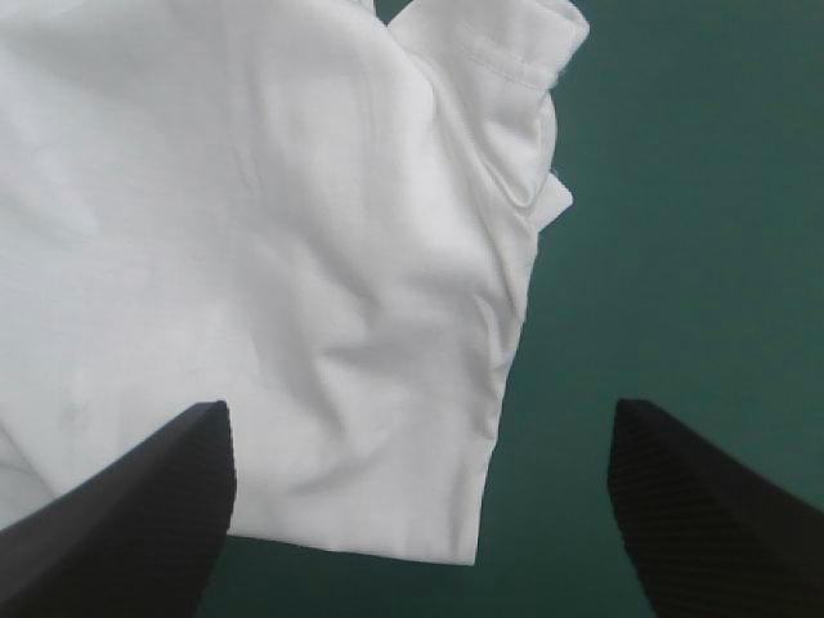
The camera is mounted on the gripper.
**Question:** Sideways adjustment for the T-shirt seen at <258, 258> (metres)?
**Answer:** left 0.065 m

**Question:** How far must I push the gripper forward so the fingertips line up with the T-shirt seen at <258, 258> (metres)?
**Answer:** 0.148 m

